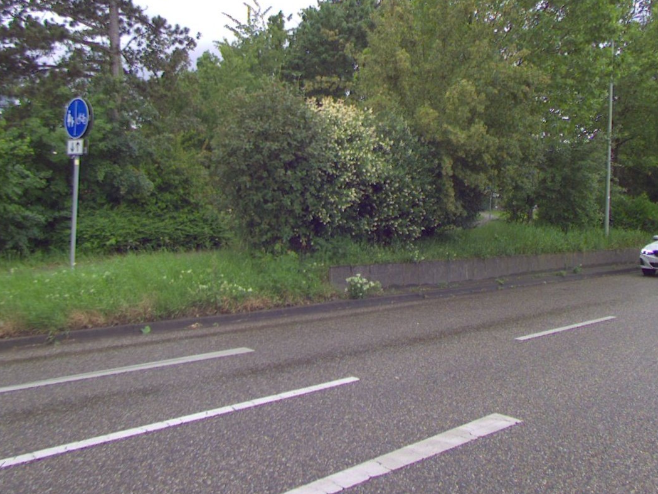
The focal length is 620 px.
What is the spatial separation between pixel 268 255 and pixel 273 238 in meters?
0.85

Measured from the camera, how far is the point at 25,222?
53.6 ft

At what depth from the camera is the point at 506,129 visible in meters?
15.1

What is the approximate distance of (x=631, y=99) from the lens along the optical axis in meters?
25.0

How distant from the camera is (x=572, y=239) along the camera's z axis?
17.9m

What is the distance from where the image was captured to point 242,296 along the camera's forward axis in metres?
9.47

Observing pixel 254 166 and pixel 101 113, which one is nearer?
pixel 254 166

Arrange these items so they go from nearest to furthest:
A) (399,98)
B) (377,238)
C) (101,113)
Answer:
(377,238)
(399,98)
(101,113)

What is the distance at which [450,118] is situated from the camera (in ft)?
47.2

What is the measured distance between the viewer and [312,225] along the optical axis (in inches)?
485

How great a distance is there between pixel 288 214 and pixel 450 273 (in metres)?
4.16

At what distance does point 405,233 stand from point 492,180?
2341mm

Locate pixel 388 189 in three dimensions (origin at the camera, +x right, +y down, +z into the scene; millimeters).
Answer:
(1218, -1129, 12792)

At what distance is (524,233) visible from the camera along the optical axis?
16.5m

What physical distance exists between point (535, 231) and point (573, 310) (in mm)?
6660

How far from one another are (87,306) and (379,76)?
989 cm

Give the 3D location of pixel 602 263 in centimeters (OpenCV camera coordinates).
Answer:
(812, 46, 1892)

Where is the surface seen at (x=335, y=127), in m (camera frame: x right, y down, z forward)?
(0.14, -2.22, 11.92)

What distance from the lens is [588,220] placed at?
64.5 ft

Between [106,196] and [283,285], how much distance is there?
10.2 meters

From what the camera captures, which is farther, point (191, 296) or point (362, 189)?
point (362, 189)

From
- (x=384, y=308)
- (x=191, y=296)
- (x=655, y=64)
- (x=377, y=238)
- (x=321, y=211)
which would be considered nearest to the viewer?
(x=191, y=296)

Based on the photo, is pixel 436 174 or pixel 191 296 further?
pixel 436 174
